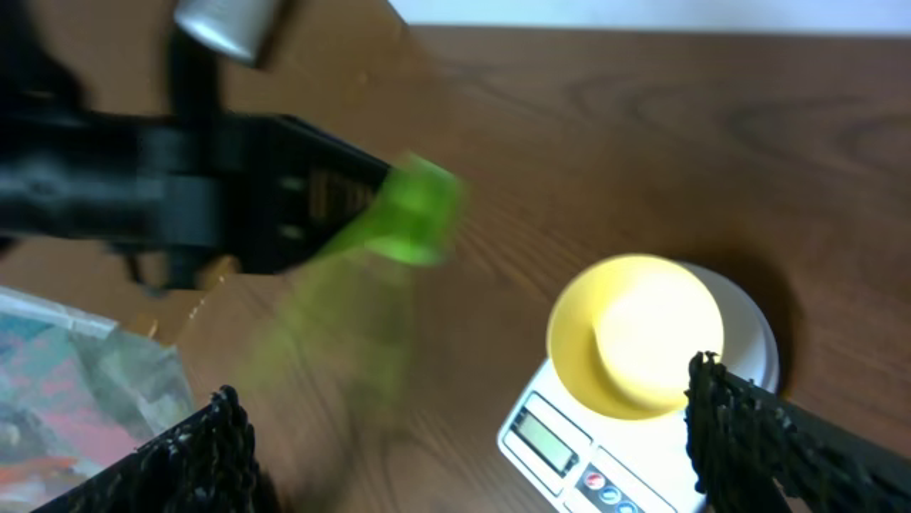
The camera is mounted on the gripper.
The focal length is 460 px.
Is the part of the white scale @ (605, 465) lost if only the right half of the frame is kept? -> No.
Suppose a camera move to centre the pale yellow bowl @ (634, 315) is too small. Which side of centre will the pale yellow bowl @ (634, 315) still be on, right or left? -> Right.
